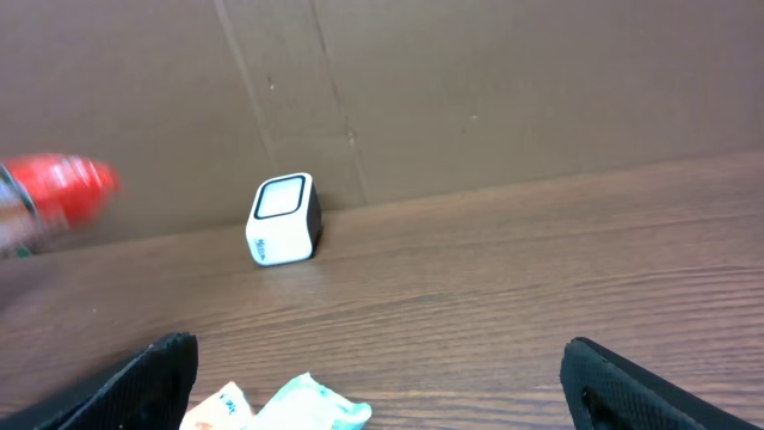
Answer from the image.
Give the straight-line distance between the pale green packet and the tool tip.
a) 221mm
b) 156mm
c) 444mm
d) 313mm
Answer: a
